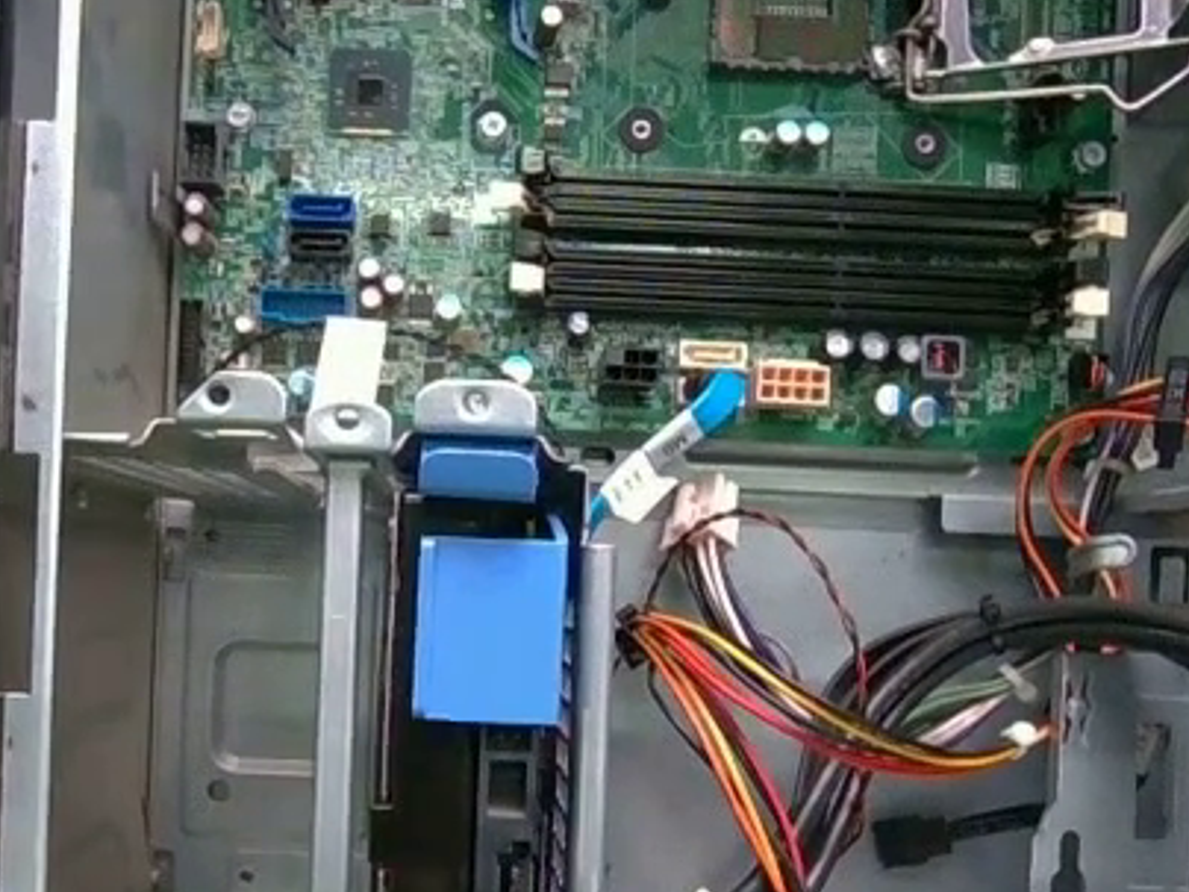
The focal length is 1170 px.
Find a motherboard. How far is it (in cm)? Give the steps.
Position in the image: (551, 113)
Opposite edges: (184, 136), (1111, 153)
Span in pixels = sqrt((1111 - 184)^2 + (153 - 136)^2) = 927 px
True span: about 24.4 cm
Depth = focal length * true span / span in pixels = 1170 * 24.4 / 927 = 30.8 cm
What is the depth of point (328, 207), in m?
0.302
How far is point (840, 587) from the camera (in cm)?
31.8
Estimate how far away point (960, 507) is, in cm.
31.1
